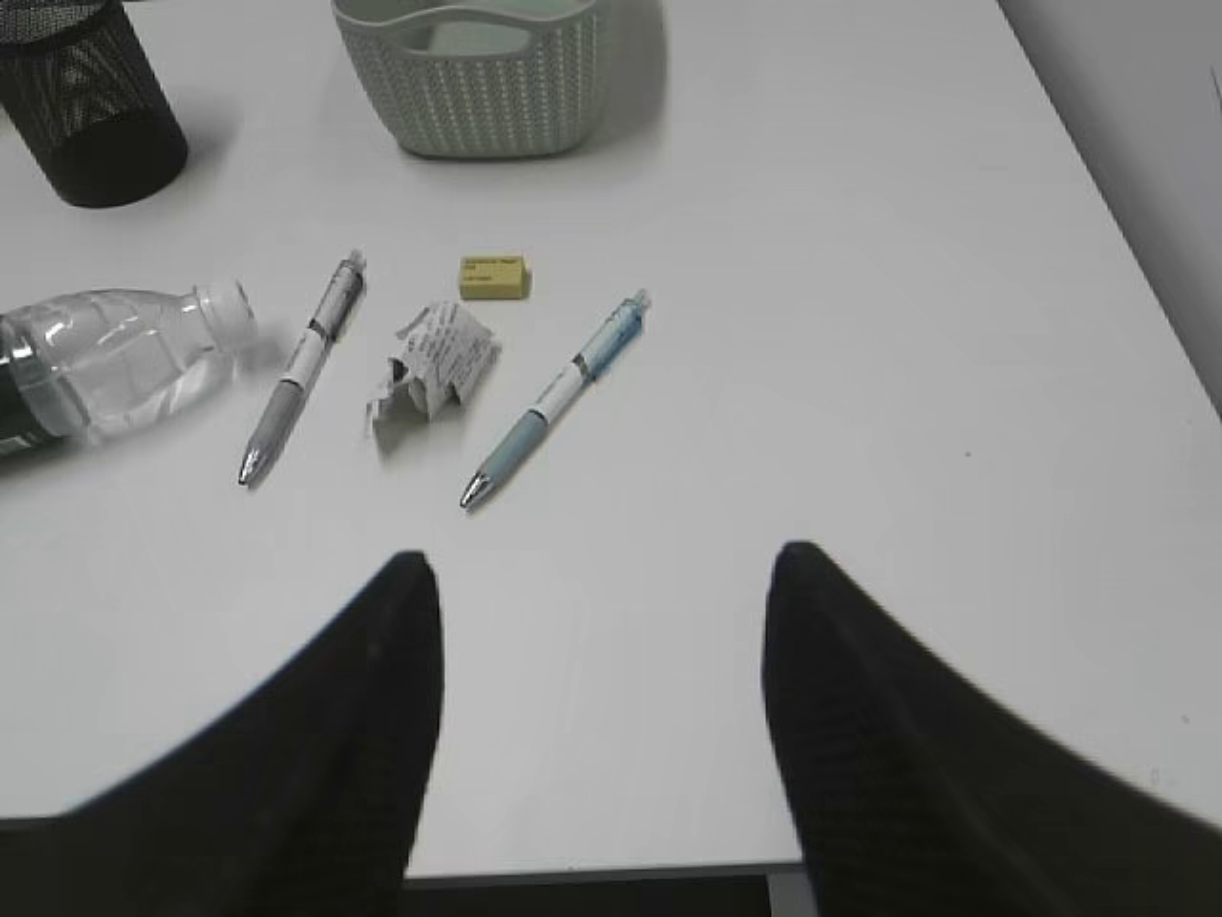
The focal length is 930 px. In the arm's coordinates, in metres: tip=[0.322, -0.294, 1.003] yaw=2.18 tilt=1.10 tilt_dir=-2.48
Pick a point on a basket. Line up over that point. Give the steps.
Basket: pixel (485, 77)
Spot straight below the gripper: below the image
Error right in the image ~ -0.068 m
Error up in the image ~ 0.384 m
Image right, in the arm's axes = (cos(yaw), sin(yaw)) = (cos(2.18), sin(2.18)) = (-0.572, 0.820)
Image up, in the arm's axes = (-sin(yaw), cos(yaw)) = (-0.820, -0.572)
Move = error right * image right + error up * image up = -0.068 * (-0.572, 0.820) + 0.384 * (-0.820, -0.572) = (-0.276, -0.275) m
Target = tip + move = (0.322, -0.294) + (-0.276, -0.275) = (0.046, -0.569) m
Distance to move = sqrt((-0.276)**2 + (-0.275)**2) = 0.390 m
Lined up already (within 0.02 m)? 0.390 >= 0.02, so no
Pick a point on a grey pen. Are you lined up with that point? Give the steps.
Grey pen: pixel (346, 287)
Spot straight below the gripper: below the image
Error right in the image ~ -0.142 m
Error up in the image ~ 0.292 m
Image right, in the arm's axes = (cos(yaw), sin(yaw)) = (cos(2.18), sin(2.18)) = (-0.572, 0.820)
Image up, in the arm's axes = (-sin(yaw), cos(yaw)) = (-0.820, -0.572)
Move = error right * image right + error up * image up = -0.142 * (-0.572, 0.820) + 0.292 * (-0.820, -0.572) = (-0.158, -0.283) m
Target = tip + move = (0.322, -0.294) + (-0.158, -0.283) = (0.164, -0.577) m
Distance to move = sqrt((-0.158)**2 + (-0.283)**2) = 0.324 m
Lined up (within 0.02 m)? 0.324 >= 0.02, so no
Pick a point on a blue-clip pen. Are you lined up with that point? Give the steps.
Blue-clip pen: pixel (625, 323)
Spot straight below the gripper: below the image
Error right in the image ~ -0.004 m
Error up in the image ~ 0.259 m
Image right, in the arm's axes = (cos(yaw), sin(yaw)) = (cos(2.18), sin(2.18)) = (-0.572, 0.820)
Image up, in the arm's axes = (-sin(yaw), cos(yaw)) = (-0.820, -0.572)
Move = error right * image right + error up * image up = -0.004 * (-0.572, 0.820) + 0.259 * (-0.820, -0.572) = (-0.210, -0.151) m
Target = tip + move = (0.322, -0.294) + (-0.210, -0.151) = (0.112, -0.445) m
Distance to move = sqrt((-0.210)**2 + (-0.151)**2) = 0.259 m
Lined up (within 0.02 m)? 0.259 >= 0.02, so no
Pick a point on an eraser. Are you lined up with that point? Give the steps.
Eraser: pixel (489, 277)
Spot straight below the gripper: below the image
Error right in the image ~ -0.070 m
Error up in the image ~ 0.291 m
Image right, in the arm's axes = (cos(yaw), sin(yaw)) = (cos(2.18), sin(2.18)) = (-0.572, 0.820)
Image up, in the arm's axes = (-sin(yaw), cos(yaw)) = (-0.820, -0.572)
Move = error right * image right + error up * image up = -0.070 * (-0.572, 0.820) + 0.291 * (-0.820, -0.572) = (-0.199, -0.224) m
Target = tip + move = (0.322, -0.294) + (-0.199, -0.224) = (0.123, -0.518) m
Distance to move = sqrt((-0.199)**2 + (-0.224)**2) = 0.300 m
Lined up (within 0.02 m)? 0.300 >= 0.02, so no
